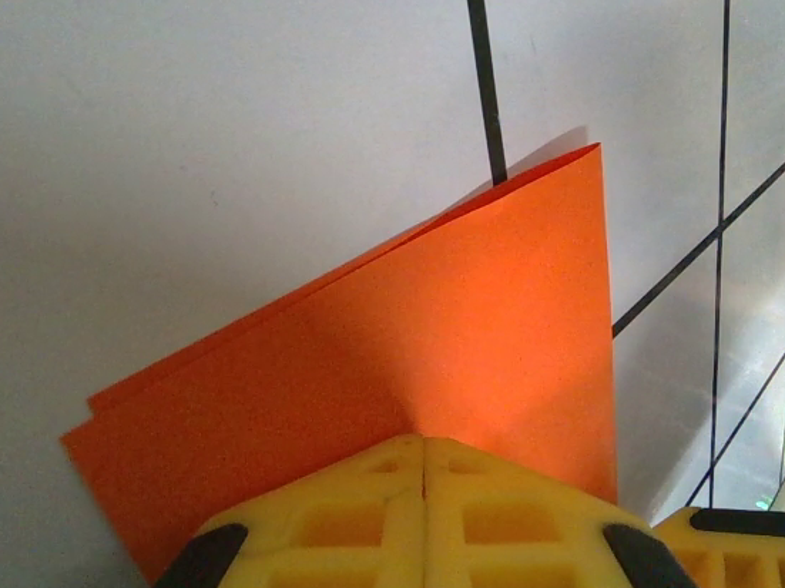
gripper axis vs the paper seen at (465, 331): inside 1 centimetre? Write 1 for yes and 0 for no. -> 0
In the approach direction, what's the distance between the fingertips and the paper? -> 1.2 centimetres
